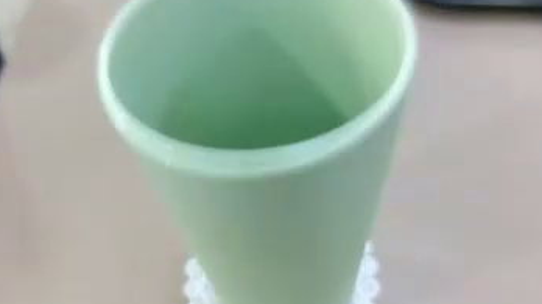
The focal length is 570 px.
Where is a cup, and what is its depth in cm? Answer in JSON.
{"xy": [254, 74], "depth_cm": 20.1}
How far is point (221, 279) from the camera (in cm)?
19.9
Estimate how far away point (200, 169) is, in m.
0.129
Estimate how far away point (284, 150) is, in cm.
12.7
